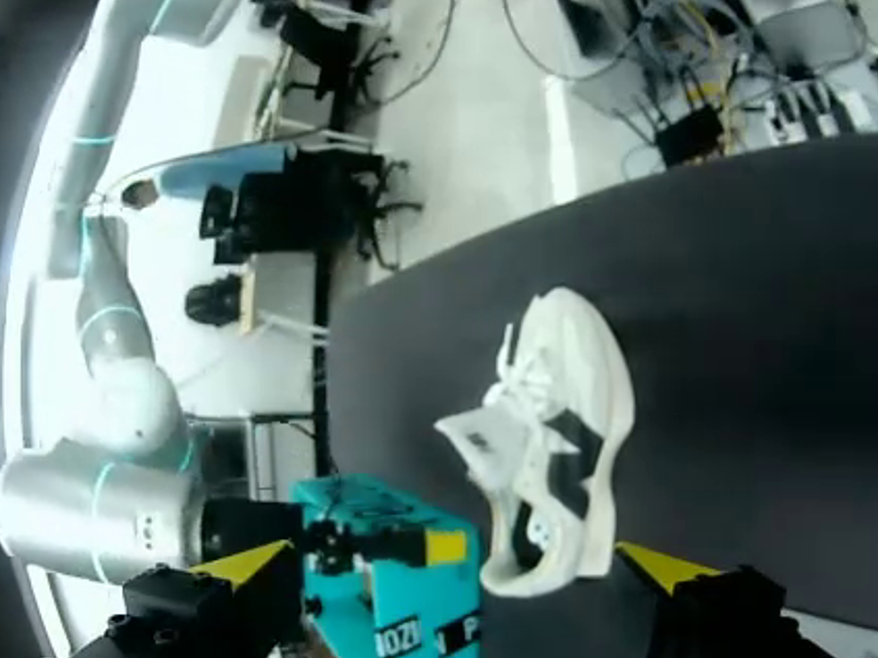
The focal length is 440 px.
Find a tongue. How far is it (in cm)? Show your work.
Pixel: (488, 436)
Endpoints: (470, 412), (514, 475)
Apparent size = √((514 − 470)² + (475 − 412)²) = 77 px
Actual size ≈ 6.2 cm
Distance = focal length × actual size ÷ apparent size = 440 × 6.2 ÷ 77 = 35.4 cm
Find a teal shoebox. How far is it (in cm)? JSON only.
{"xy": [397, 621], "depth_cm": 49.1}
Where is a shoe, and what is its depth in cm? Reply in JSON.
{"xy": [544, 436], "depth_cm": 36.4}
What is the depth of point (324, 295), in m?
3.330
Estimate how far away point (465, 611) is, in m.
0.555
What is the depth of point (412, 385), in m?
0.713
